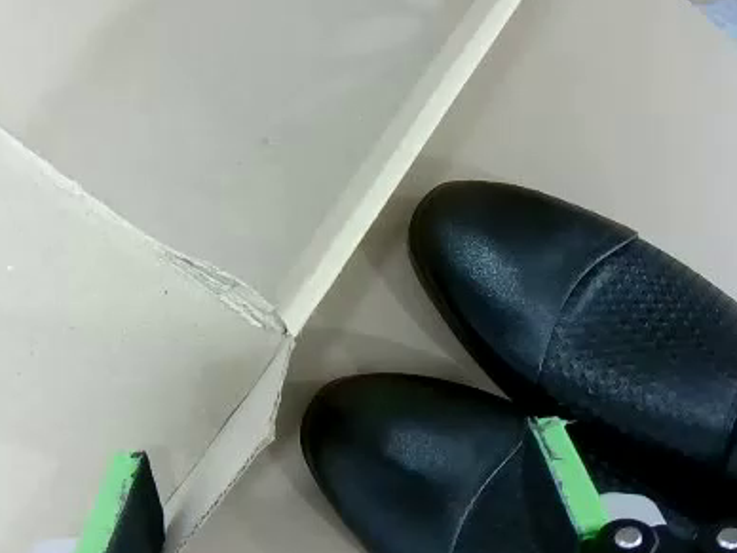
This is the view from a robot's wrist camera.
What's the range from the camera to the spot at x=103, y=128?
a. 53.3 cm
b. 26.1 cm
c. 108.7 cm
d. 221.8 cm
b. 26.1 cm
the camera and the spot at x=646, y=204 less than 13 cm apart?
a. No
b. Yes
a. No
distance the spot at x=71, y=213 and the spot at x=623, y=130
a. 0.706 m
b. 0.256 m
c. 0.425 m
b. 0.256 m
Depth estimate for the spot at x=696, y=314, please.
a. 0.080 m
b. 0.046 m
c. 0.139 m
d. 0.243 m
d. 0.243 m
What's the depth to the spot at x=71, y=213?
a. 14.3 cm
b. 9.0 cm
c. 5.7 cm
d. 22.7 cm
a. 14.3 cm
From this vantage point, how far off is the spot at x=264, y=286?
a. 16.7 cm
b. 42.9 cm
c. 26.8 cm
c. 26.8 cm
